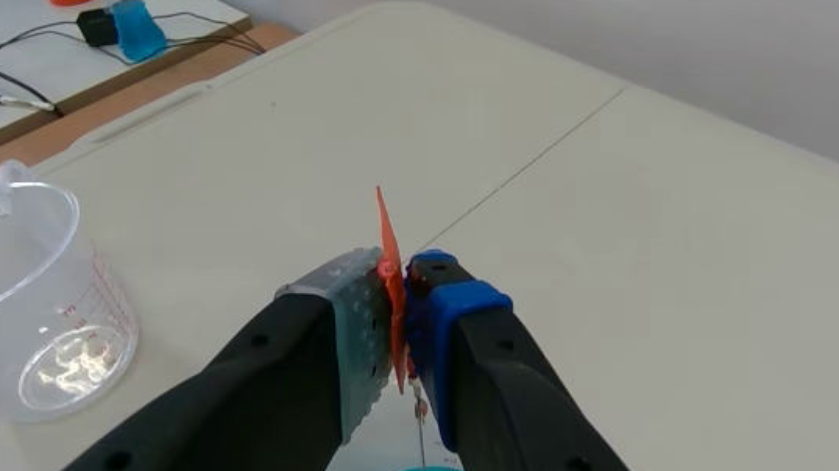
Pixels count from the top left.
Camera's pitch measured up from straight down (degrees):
44°
